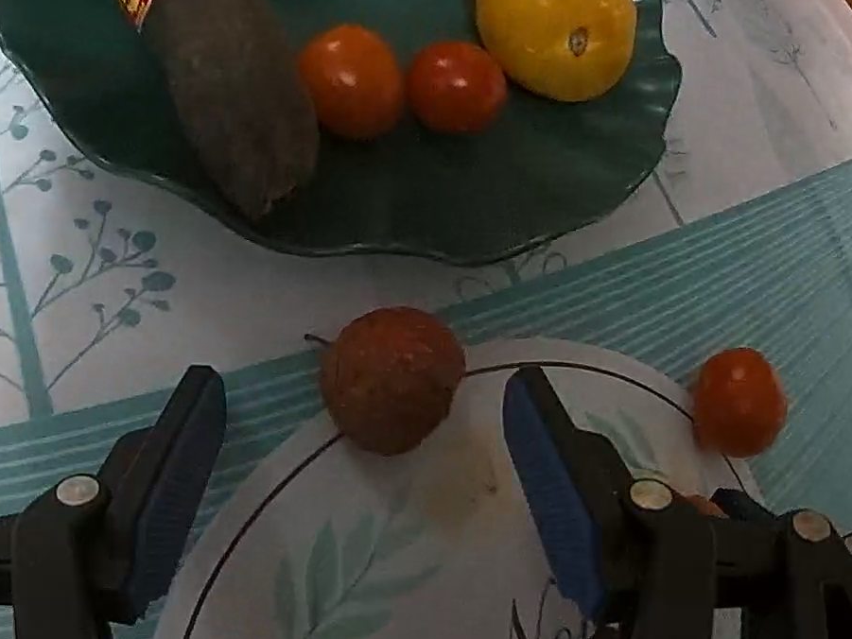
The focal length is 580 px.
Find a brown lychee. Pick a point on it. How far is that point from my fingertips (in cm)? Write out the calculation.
Where the fingertips would meet: pixel (355, 385), depth ≈ 13.1 cm
Brown lychee: pixel (391, 381), depth ≈ 11.3 cm
Ahead = object depth - fingertip depth = 11.3 - 13.1 = -1.8 cm
Right of the fingertips ≈ 0.7 cm
Down from the fingertips ≈ -0.5 cm
Straight-line distance = sqrt(ahead^2 + right^2 + down^2) = sqrt((-1.8)^2 + 0.7^2 + (-0.5)^2) = 2.0 cm
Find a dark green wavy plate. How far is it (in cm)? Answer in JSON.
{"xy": [549, 197], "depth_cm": 15.4}
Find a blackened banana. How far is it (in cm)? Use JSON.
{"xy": [191, 17], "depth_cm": 12.6}
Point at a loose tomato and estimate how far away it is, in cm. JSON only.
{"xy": [738, 402], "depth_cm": 13.8}
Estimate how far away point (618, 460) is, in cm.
8.4
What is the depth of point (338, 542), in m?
0.120
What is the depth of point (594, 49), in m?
0.158
